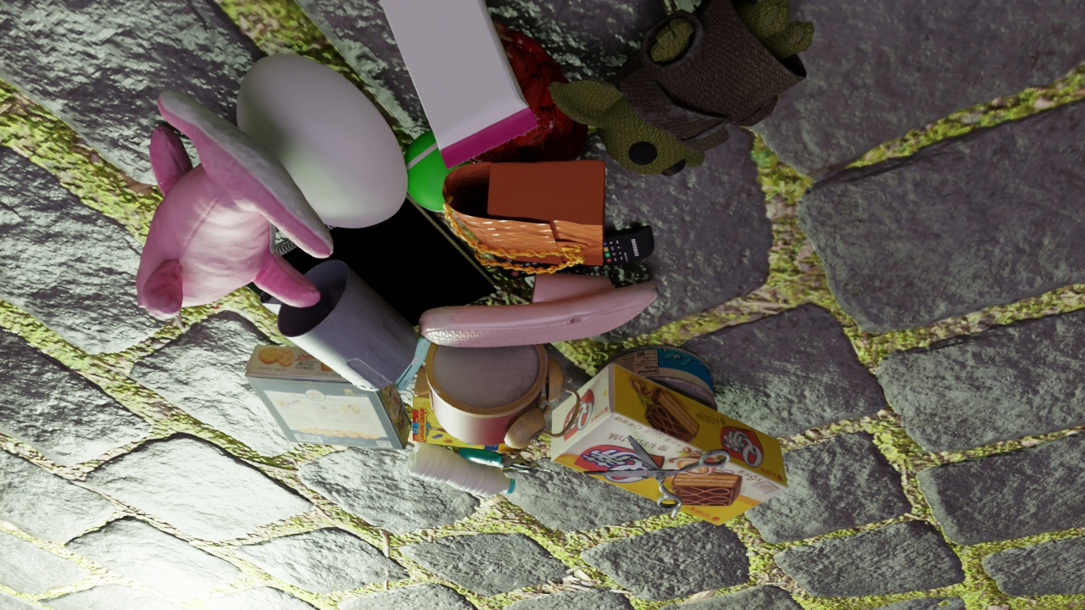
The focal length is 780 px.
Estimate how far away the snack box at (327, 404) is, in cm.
85.5
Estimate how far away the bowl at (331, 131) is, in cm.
58.9
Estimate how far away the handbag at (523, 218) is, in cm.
59.5
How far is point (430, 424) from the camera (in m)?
0.853
